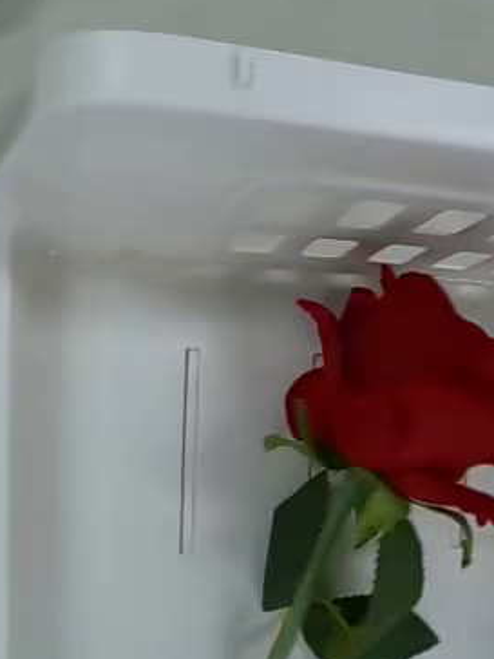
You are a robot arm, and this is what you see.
Q: The spot at (167, 393) — depth (cm)? Just the number.
A: 25.2
Q: The spot at (404, 656) is how far from the spot at (143, 167) (cm)? Just the number.
A: 20.0
Q: Depth to the spot at (404, 656), please. [cm] Just the number.
A: 25.7
Q: Checking: how far is the spot at (66, 600) from my camera right now (cm)? Just the number.
A: 24.1
Q: nearer the camera? the spot at (480, 183) or the spot at (171, 649)
A: spot at (480, 183)
Q: Less than 30cm between the lens and the spot at (143, 167)? Reply YES or NO.
A: YES
Q: What distance separates the spot at (480, 183) from the spot at (66, 600) (cm)? Just the number.
A: 18.8
